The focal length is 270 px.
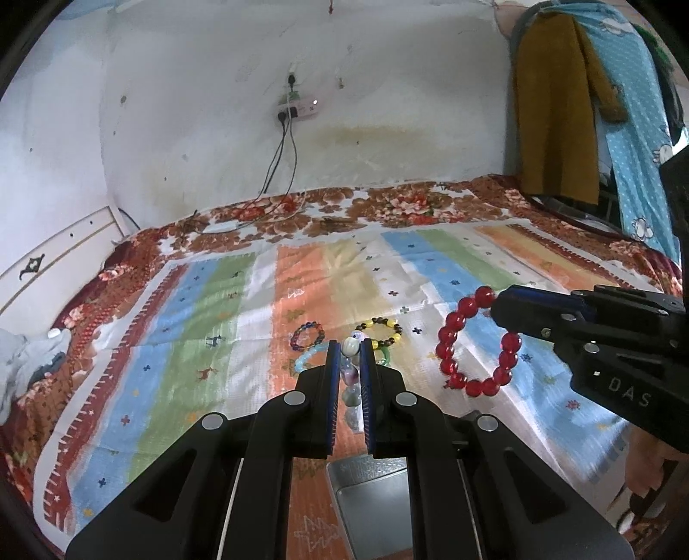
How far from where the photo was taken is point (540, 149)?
87.9 centimetres

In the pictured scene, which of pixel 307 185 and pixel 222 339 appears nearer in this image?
pixel 222 339

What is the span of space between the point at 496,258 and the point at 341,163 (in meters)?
0.755

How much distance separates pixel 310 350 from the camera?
387 millimetres

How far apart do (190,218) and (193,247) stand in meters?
0.267

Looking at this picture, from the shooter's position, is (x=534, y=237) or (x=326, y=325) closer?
(x=326, y=325)

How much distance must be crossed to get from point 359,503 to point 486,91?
159.3 centimetres

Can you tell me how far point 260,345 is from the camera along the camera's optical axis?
39.9 cm

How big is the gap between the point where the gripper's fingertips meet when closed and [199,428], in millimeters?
84

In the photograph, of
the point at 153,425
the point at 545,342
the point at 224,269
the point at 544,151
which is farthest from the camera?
the point at 544,151

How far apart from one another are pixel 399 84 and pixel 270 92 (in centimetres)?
56.0

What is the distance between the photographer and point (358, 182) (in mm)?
1114

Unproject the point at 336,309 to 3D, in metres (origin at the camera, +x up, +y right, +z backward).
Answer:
(-0.045, -0.024, -0.475)

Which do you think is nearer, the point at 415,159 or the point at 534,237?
the point at 534,237

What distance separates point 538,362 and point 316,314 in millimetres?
381

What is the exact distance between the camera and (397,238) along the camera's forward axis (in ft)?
2.532

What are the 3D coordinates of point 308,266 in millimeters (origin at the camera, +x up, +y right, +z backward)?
(45, -98, -638)

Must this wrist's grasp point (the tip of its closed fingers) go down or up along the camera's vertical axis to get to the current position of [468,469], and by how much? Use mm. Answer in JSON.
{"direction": "down", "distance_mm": 18}

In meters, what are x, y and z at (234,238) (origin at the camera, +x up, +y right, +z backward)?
(0.163, -0.404, -0.860)

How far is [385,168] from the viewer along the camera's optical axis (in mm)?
1104

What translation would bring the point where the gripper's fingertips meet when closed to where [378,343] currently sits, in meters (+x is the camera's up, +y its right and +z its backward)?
(-0.050, 0.042, -0.243)

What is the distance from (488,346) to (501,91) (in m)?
1.418

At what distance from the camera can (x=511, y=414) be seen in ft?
0.778

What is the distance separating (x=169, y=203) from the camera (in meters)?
0.962

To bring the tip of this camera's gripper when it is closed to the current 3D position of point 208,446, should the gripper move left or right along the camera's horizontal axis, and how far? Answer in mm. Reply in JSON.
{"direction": "left", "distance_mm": 37}

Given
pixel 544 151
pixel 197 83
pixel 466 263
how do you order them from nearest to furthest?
pixel 466 263 → pixel 197 83 → pixel 544 151

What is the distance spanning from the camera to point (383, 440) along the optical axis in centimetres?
6.4
